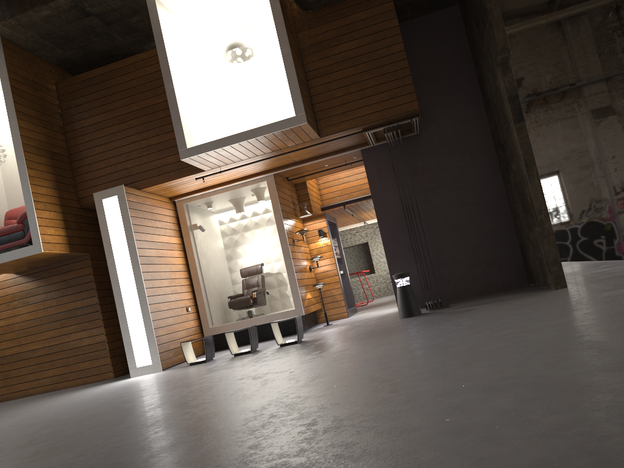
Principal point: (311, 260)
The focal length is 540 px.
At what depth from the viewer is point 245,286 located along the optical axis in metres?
11.5

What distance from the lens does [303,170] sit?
10.6 meters

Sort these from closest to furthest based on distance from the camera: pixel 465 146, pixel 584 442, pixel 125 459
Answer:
pixel 584 442, pixel 125 459, pixel 465 146

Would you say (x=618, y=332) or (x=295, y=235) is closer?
(x=618, y=332)

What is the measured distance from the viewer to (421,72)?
9643 mm

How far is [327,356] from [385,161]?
510cm

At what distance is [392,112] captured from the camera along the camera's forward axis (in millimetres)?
8351

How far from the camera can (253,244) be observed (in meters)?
11.9

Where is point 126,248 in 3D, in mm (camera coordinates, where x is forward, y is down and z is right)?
(8760, -206, -3012)

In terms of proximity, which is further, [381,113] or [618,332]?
[381,113]

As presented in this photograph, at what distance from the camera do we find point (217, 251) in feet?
38.1

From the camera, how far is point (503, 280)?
9316 mm

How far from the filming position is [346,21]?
335 inches

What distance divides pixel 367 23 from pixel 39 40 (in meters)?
5.39

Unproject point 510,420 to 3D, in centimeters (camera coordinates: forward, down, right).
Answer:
(223, 66, 82)

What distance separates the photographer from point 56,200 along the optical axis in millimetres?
8933

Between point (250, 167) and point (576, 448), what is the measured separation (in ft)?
26.9

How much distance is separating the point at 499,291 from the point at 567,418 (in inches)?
294

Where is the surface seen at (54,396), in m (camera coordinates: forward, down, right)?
(8.51, 2.13, -4.06)

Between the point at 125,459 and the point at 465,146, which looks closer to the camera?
the point at 125,459

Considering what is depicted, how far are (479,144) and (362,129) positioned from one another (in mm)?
2270

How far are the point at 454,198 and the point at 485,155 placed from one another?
0.90 m

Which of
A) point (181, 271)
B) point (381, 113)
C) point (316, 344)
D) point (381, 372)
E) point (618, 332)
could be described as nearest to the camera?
point (618, 332)
